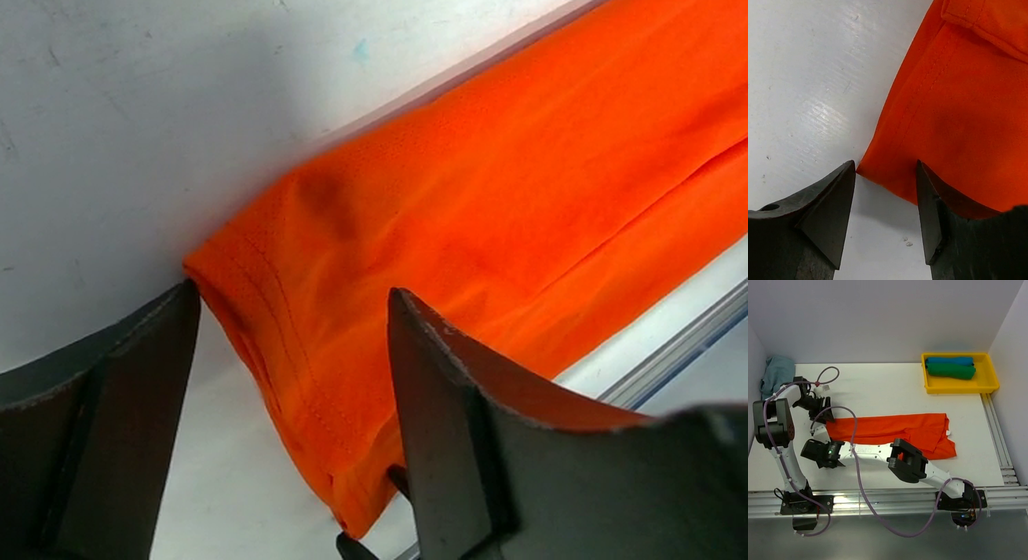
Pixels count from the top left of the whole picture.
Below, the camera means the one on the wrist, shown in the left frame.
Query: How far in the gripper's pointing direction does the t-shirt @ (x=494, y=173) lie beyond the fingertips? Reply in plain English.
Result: The along-axis distance from the fingertips to the t-shirt @ (x=494, y=173) works out to 0.055 m.
